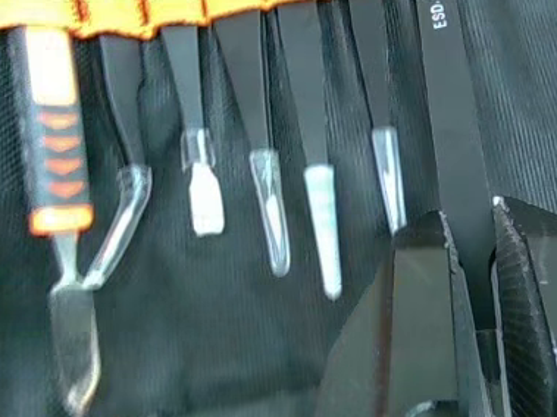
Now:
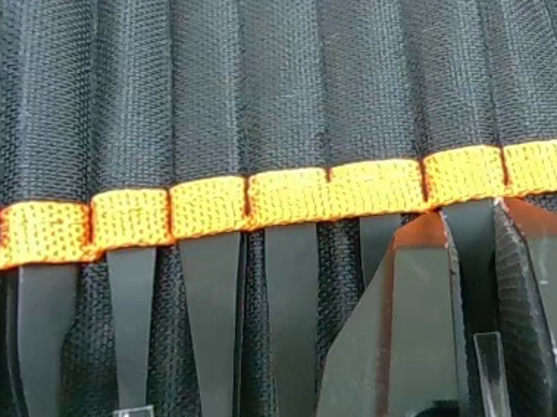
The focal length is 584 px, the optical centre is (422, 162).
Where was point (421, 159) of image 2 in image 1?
out of view
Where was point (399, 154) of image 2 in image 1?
out of view
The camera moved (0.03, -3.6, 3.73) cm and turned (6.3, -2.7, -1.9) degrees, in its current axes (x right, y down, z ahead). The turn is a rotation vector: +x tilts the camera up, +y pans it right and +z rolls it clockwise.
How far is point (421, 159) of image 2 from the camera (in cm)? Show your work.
Match in image 1: out of view, so can't triangulate
Estimated depth ≈ 10.7 cm
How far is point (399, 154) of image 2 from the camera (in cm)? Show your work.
Match in image 1: out of view, so can't triangulate
Estimated depth ≈ 10.6 cm
